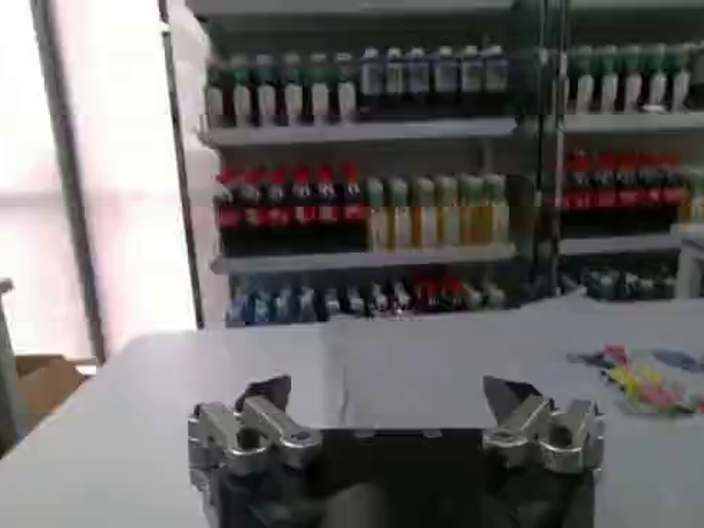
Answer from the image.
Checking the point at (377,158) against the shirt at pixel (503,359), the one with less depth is the shirt at pixel (503,359).
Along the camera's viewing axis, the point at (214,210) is 138 cm out.
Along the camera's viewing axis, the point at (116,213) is 193 cm out.
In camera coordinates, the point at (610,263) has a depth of 159 cm.
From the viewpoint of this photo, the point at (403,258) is 136 cm away.
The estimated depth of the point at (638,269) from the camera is 154 cm.
